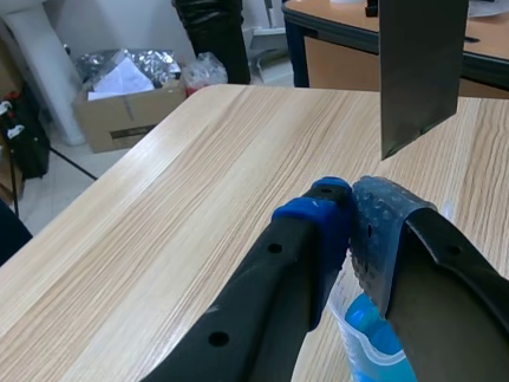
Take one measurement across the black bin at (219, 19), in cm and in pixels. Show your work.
Physical size ≈ 27.7 cm
Edge pixels: (182, 23), (242, 17)
Apparent size = √((242 - 182)² + (23 - 17)²) = 60 px
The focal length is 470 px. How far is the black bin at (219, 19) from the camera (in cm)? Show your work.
Depth = focal length × physical size / apparent size = 470 × 27.7 / 60 = 217.0 cm
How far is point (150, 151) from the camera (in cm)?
57.2
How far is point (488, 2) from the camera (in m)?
0.751
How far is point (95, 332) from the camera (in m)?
0.365
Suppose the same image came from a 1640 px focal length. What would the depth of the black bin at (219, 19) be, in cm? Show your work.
Depth = focal length × physical size / apparent size = 1640 × 27.7 / 60 = 757.1 cm
